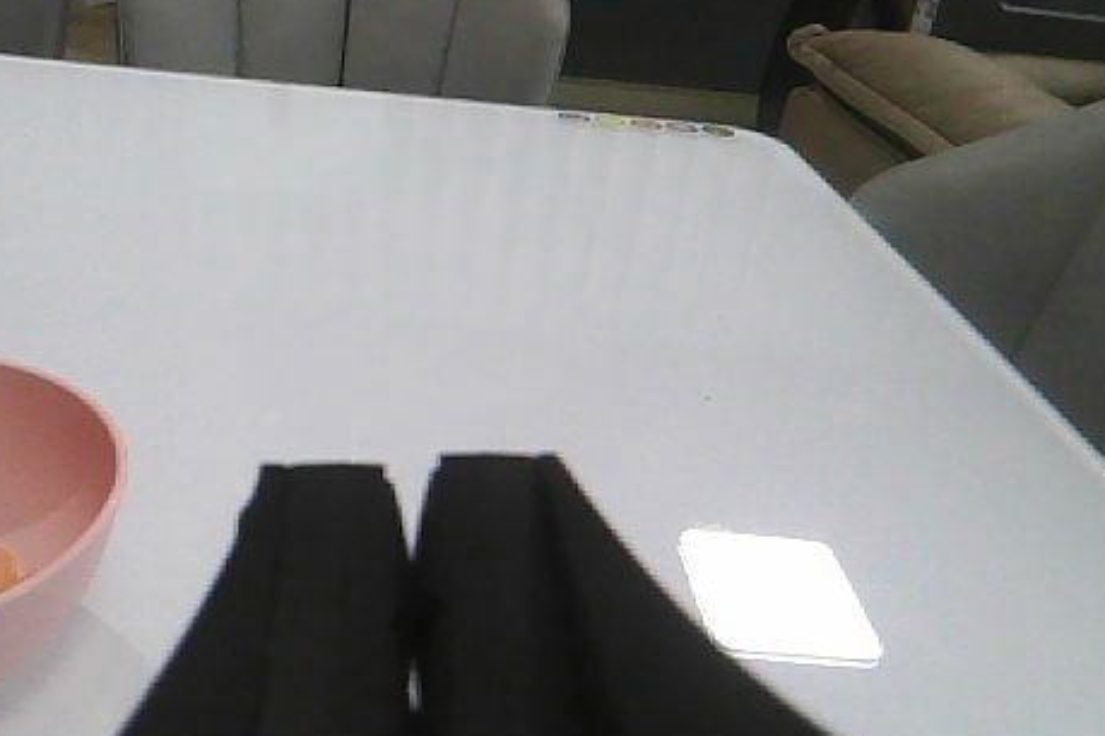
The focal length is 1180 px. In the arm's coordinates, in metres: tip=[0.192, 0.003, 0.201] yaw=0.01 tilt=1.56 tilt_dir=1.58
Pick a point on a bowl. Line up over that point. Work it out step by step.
Bowl: at (13, 463)
Going straight down, the gripper lands at: (413, 550)
Error right in the image ~ -0.120 m
Error up in the image ~ 0.239 m
Image right, in the arm's axes = (cos(yaw), sin(yaw)) = (cos(0.01), sin(0.01)) = (1.000, 0.010)
Image up, in the arm's axes = (-sin(yaw), cos(yaw)) = (-0.010, 1.000)
Move = error right * image right + error up * image up = -0.120 * (1.000, 0.010) + 0.239 * (-0.010, 1.000) = (-0.122, 0.238) m
New position = tip + move = (0.192, 0.003) + (-0.122, 0.238) = (0.070, 0.241) m
Length of the move = sqrt((-0.122)**2 + 0.238**2) = 0.267 m
Lined up to begin with (within 0.02 m)? 0.267 >= 0.02, so no
